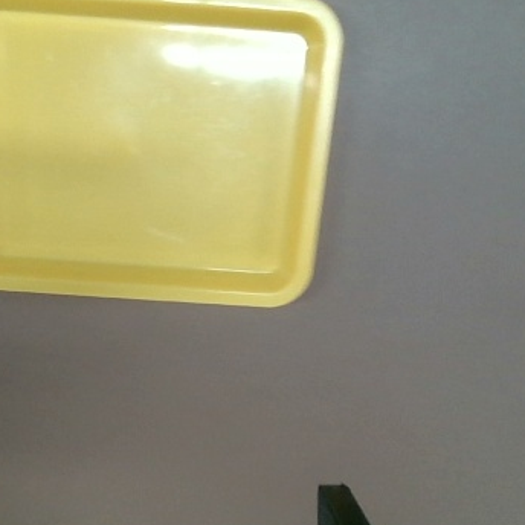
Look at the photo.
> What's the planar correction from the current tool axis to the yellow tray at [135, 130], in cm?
left 2.9 cm, up 15.1 cm
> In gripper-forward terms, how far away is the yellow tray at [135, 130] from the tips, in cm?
38.2 cm
